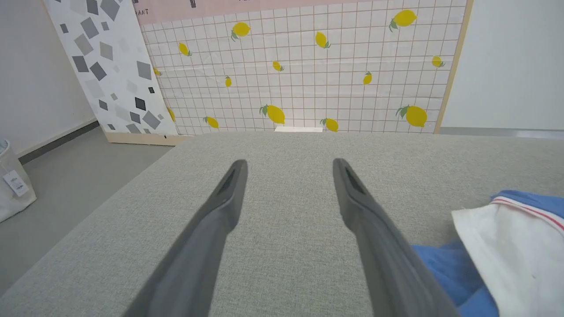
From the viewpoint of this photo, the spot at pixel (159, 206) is 30.0 cm away.
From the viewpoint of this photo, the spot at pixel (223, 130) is 109.8 cm away.
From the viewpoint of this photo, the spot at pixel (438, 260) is 17.3 cm away.
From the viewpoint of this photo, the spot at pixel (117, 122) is 125.2 cm away.
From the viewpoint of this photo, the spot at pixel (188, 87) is 102.5 cm away.
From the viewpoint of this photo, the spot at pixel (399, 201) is 25.9 cm away.
